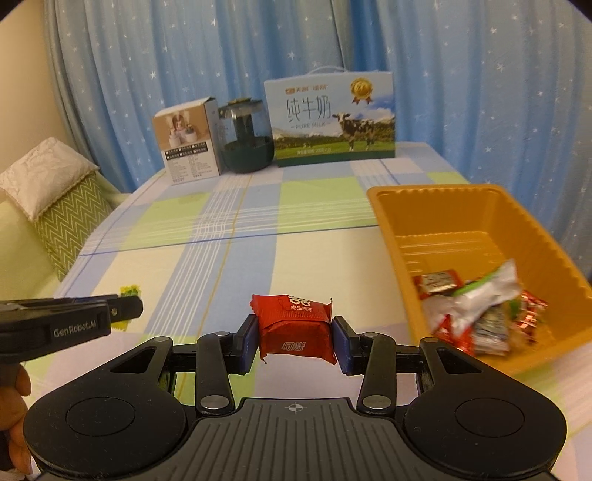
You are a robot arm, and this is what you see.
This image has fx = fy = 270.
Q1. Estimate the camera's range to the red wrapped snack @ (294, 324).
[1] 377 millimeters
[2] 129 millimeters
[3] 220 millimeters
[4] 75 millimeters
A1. 2

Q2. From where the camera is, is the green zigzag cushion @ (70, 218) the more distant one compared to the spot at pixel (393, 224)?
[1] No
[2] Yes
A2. 2

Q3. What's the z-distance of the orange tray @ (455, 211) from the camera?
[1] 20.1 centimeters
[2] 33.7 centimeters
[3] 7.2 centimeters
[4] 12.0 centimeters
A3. 2

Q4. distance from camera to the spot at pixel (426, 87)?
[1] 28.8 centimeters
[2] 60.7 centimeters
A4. 2

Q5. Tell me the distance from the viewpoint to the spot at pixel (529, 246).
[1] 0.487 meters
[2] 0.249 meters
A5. 2

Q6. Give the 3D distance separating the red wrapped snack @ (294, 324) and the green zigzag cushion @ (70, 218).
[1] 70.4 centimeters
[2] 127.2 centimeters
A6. 2

